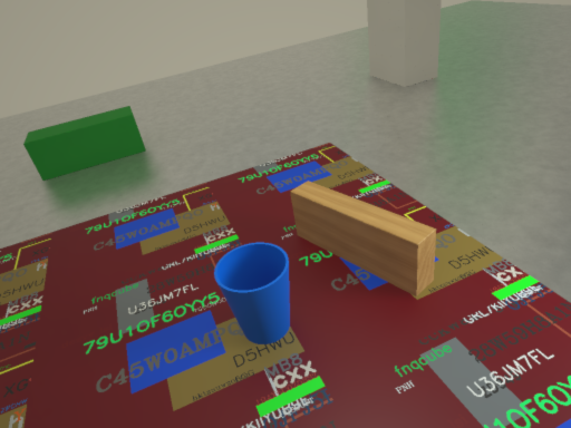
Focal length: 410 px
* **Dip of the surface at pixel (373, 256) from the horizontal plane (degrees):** 90
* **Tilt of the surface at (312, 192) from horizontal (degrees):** 0
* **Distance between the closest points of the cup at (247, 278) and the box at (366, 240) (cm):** 11.3
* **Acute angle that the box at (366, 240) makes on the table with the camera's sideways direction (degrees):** 48
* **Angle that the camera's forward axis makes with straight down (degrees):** 57
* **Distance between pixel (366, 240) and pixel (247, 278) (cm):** 16.2
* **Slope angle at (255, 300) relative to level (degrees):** 82
